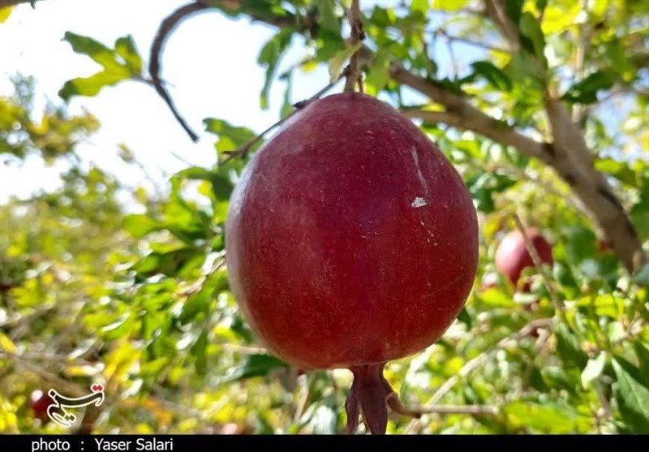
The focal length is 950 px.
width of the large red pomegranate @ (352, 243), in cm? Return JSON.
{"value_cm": 8.1}
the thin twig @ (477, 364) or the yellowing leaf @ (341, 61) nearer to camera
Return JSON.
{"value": "yellowing leaf"}
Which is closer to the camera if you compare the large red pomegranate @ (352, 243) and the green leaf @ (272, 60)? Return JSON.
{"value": "large red pomegranate"}
